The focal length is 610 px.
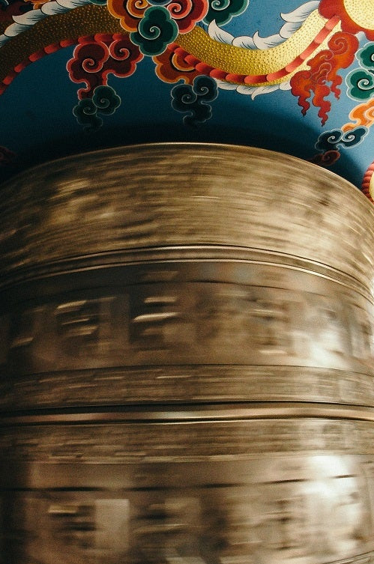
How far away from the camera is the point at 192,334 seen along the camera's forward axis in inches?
61.4

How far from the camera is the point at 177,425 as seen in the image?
1.50 meters

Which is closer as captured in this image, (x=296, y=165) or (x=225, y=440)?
(x=225, y=440)

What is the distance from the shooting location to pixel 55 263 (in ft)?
5.52

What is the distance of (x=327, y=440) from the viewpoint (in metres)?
1.65

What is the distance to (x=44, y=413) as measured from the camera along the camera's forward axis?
156cm

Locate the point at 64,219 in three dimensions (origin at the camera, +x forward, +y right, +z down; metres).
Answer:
(1.70, -0.35, -0.17)

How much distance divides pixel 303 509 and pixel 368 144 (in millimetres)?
1247

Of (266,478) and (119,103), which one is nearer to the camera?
(266,478)

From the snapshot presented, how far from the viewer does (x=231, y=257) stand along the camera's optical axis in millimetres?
1661

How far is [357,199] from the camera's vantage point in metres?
2.02

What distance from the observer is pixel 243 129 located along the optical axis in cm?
200

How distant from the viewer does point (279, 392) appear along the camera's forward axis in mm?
1589

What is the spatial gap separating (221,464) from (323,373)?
1.32ft

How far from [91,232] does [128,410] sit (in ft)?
1.63

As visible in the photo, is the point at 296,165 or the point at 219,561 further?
the point at 296,165

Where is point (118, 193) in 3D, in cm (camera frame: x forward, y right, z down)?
(167, -19, -24)

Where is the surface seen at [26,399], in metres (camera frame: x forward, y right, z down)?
(1.60, -0.43, 0.32)

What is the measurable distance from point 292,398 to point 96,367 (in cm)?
52

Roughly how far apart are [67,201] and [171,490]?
0.82m

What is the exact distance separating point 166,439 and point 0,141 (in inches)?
43.7
